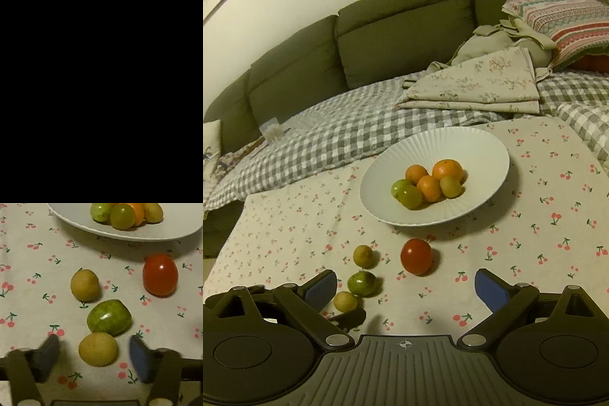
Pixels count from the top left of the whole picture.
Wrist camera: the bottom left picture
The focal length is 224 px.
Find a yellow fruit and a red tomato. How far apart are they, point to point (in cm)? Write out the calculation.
Yellow fruit: at (84, 289), depth ≈ 19.1 cm
Red tomato: at (160, 273), depth ≈ 19.4 cm
Offset in the image plane ≈ 6.9 cm
Depth offset = 19.4 - 19.1 = 0.3 cm
Total distance = √(offset in the image plane² + depth offset²) = √(6.9² + 0.3²) = 6.9 cm
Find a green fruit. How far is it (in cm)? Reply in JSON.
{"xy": [108, 317], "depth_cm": 16.7}
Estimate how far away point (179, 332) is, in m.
0.182
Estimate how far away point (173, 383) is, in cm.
7.2
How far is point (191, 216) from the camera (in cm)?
25.6
